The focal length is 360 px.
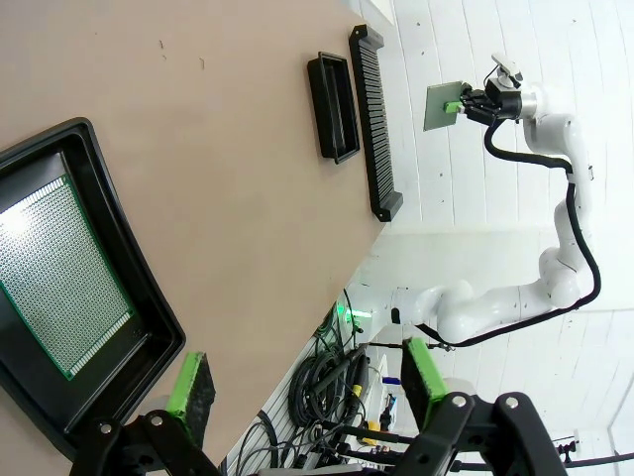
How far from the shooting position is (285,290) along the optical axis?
0.474 meters

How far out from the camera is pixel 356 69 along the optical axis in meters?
0.749

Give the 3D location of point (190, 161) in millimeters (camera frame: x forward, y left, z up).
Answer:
(312, 116, 75)

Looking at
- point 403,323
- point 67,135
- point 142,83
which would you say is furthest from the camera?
point 403,323

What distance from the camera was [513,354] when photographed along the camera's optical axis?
219.5 centimetres

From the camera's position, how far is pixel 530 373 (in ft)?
7.182

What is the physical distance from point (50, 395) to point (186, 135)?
0.806 feet

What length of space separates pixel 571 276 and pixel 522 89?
453 millimetres

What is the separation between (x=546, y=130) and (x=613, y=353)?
7.459ft

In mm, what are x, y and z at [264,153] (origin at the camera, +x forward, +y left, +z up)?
(425, 64, 109)

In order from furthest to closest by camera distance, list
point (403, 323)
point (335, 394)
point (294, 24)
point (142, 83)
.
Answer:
point (403, 323)
point (335, 394)
point (294, 24)
point (142, 83)

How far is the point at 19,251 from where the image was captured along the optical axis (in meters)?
0.165

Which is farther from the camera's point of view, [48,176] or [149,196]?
[149,196]

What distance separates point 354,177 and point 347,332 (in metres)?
0.513

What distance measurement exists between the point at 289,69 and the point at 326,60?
0.113 metres

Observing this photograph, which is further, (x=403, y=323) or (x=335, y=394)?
(x=403, y=323)

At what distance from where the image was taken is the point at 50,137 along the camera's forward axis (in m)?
0.163

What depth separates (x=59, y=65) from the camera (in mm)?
179

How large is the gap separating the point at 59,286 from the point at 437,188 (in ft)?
6.586

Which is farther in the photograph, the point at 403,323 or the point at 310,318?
the point at 403,323

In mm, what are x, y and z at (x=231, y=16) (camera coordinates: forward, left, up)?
(350, 99, 262)

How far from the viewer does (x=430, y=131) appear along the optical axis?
1.883 m

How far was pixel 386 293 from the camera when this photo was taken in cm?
106.1
